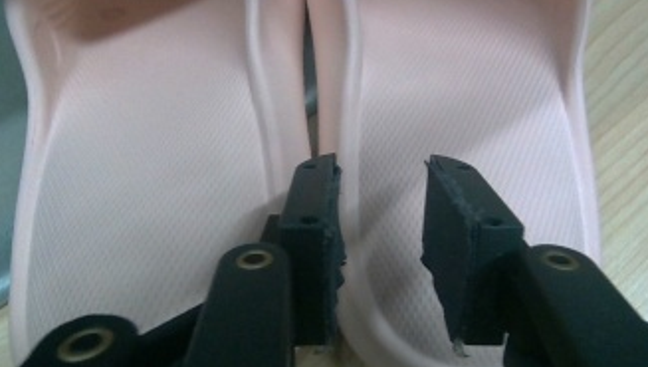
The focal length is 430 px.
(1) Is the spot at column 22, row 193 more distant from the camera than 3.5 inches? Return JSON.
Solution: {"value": true}
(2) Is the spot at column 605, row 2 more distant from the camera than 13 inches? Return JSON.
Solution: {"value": false}
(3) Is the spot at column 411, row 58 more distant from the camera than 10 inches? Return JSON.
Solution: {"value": false}
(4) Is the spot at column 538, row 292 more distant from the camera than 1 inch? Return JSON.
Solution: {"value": true}
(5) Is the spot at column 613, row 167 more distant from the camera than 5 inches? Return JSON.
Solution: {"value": true}
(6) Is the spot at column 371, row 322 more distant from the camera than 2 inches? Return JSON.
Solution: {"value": true}
